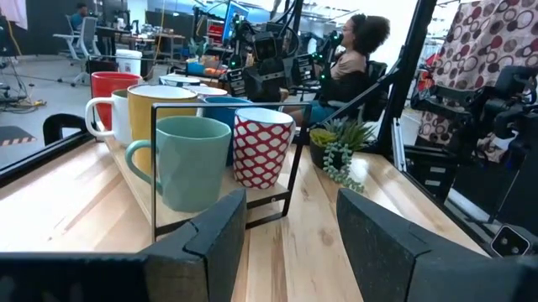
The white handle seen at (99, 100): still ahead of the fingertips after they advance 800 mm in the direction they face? No.
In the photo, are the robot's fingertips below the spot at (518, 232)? No.
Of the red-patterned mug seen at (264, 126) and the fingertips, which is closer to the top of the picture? The red-patterned mug seen at (264, 126).
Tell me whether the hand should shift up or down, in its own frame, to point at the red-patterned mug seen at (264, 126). Down.
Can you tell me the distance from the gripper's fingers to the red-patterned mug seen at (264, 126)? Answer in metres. 0.247 m.
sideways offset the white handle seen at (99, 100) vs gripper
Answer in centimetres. 28.9 cm to the left.
